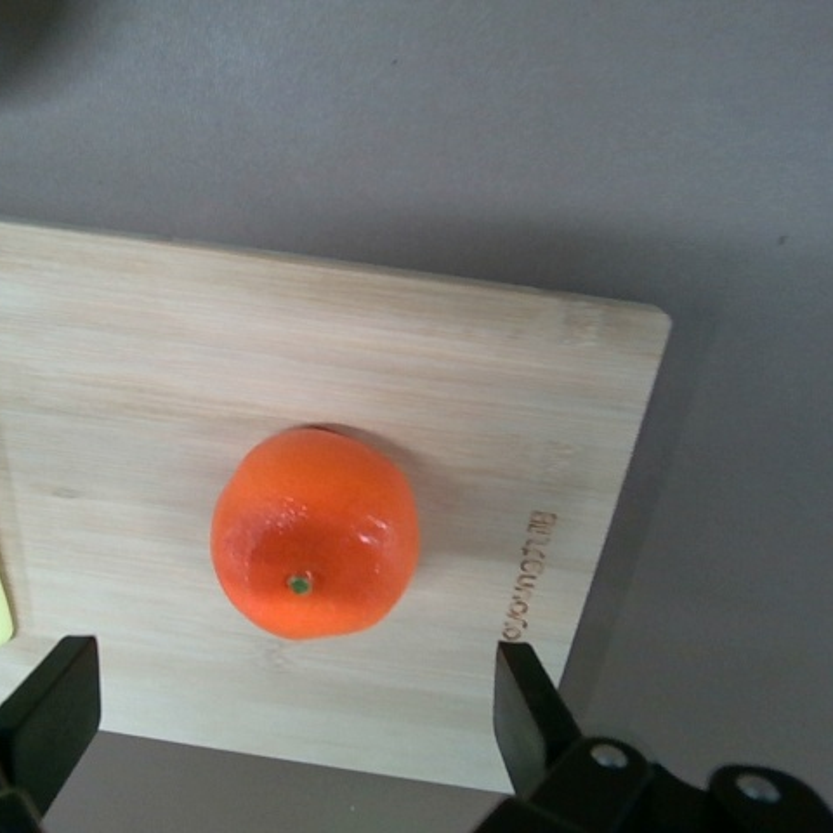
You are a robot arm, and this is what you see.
The orange near (313,524) is approximately 0.070 m in width.
The camera is separated from the orange near (313,524) by 0.218 m.
